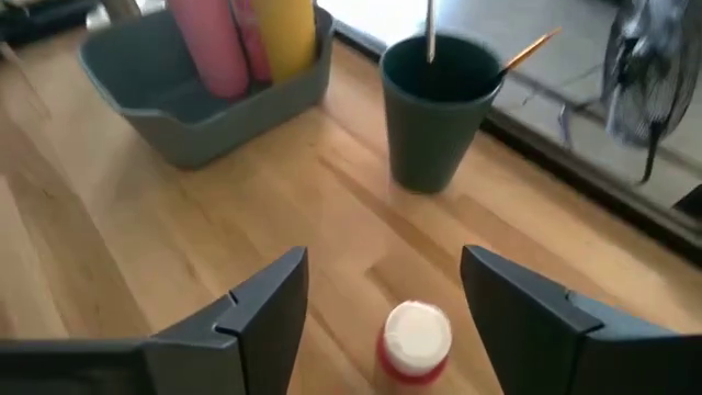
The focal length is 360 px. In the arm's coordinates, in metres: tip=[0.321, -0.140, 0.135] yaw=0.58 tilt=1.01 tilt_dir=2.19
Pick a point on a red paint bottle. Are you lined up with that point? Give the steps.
Red paint bottle: at (415, 342)
Going straight down, the gripper lands at: (391, 312)
Offset right in the image ≈ 0.008 m
Offset up in the image ≈ -0.013 m
Image right, in the arm's axes = (cos(yaw), sin(yaw)) = (cos(0.58), sin(0.58)) = (0.836, 0.548)
Image up, in the arm's axes = (-sin(yaw), cos(yaw)) = (-0.548, 0.836)
Move = offset right × image right + offset up × image up = 0.008 × (0.836, 0.548) + (-0.013) × (-0.548, 0.836) = (0.014, -0.006) m
New position = tip + move = (0.321, -0.140) + (0.014, -0.006) = (0.335, -0.146) m
Distance to move = √(0.014² + (-0.006)²) = 0.015 m
Lined up (within 0.02 m)? 0.015 < 0.02, so yes
